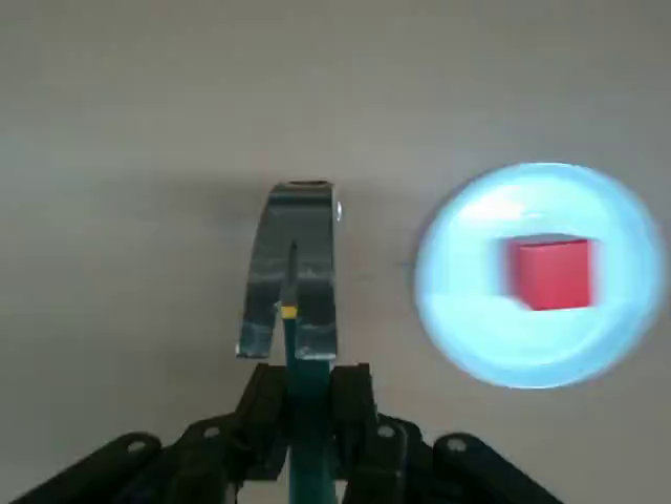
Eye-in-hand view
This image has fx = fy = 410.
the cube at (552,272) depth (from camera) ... 11.3 in
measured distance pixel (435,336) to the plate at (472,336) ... 1.3 in
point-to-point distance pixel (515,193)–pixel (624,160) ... 3.6 in
